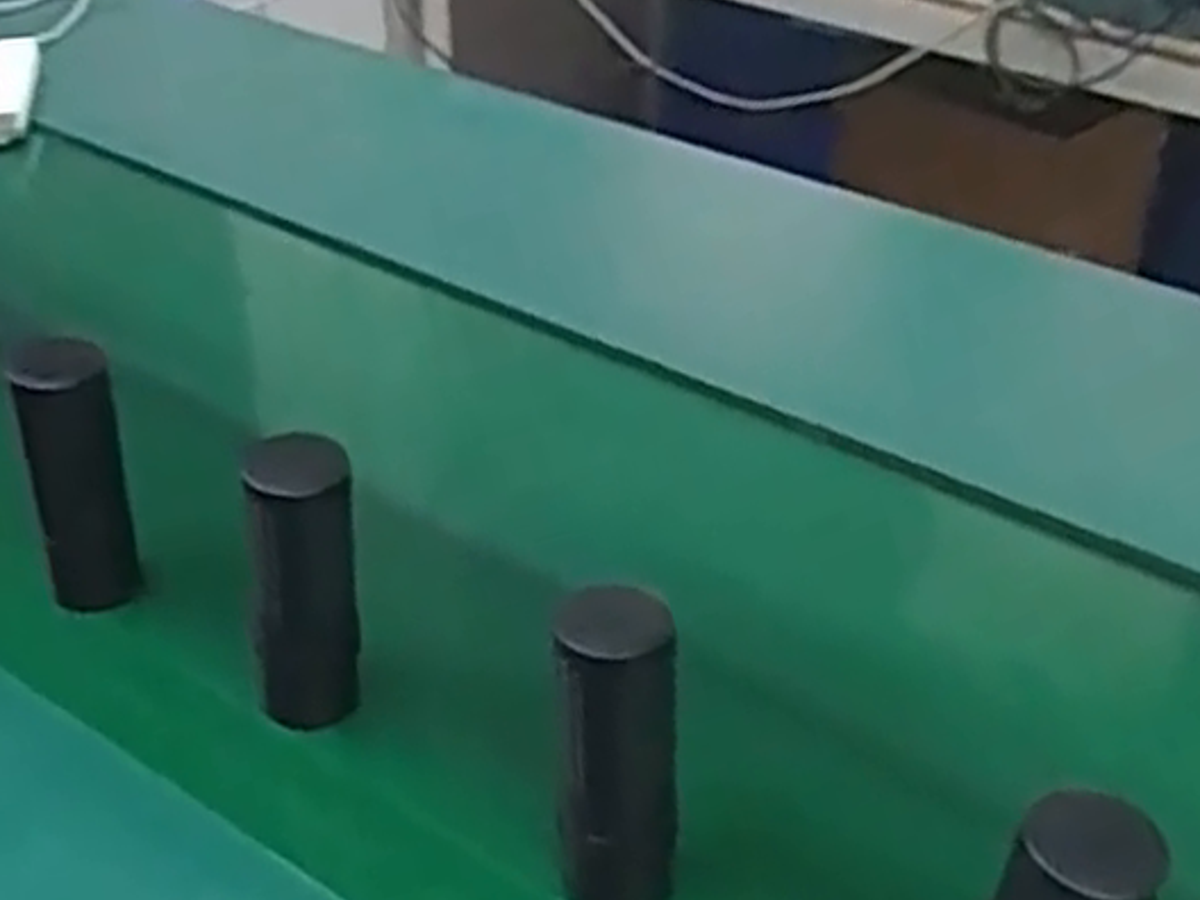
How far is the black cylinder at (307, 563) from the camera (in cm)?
79.6
